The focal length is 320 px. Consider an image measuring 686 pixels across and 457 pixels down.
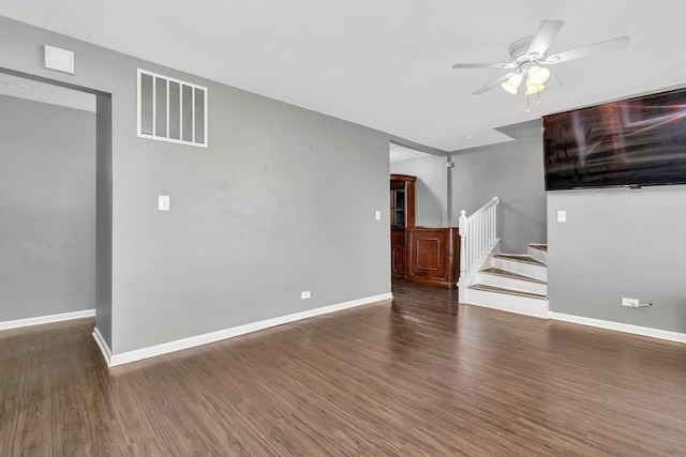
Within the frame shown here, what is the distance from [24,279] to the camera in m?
3.65

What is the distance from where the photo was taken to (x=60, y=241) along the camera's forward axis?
3.91 meters

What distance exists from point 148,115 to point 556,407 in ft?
12.8

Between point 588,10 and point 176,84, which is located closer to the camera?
point 588,10

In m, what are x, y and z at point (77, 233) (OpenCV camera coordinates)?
(-3.39, 0.07, 4.04)

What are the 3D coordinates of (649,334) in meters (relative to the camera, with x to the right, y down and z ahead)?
(3.28, 1.14, 3.39)

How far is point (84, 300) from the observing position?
4.04m

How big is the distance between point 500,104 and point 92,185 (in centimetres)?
528

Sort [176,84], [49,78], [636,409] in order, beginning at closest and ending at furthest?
[636,409], [49,78], [176,84]

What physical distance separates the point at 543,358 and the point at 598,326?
1.49 m

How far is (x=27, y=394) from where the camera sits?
7.28 ft

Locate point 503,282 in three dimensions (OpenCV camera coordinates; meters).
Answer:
(2.42, 0.81, 4.77)

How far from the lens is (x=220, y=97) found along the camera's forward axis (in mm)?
3250

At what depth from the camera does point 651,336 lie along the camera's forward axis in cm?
338

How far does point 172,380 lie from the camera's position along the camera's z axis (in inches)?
95.4

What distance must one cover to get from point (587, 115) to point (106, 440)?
524 cm

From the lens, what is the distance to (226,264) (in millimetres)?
3316

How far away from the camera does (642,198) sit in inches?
137

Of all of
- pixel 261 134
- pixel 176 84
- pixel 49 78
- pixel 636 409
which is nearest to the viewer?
pixel 636 409

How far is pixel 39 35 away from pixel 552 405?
446 centimetres

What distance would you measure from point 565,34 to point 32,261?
19.1 ft

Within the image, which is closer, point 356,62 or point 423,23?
point 423,23

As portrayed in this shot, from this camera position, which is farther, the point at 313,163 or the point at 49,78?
the point at 313,163
